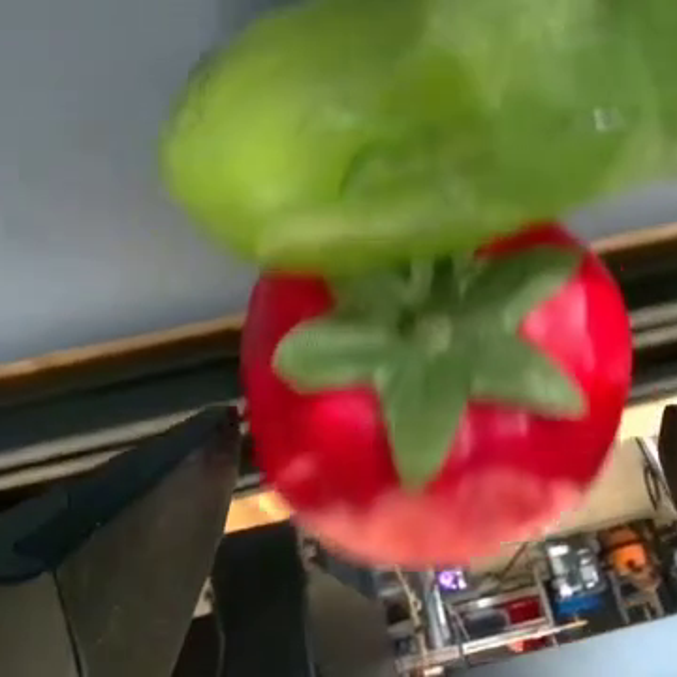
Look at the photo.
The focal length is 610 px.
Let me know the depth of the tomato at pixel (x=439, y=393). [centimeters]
about 10.3 cm
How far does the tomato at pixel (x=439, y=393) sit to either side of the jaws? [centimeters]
left 0.6 cm
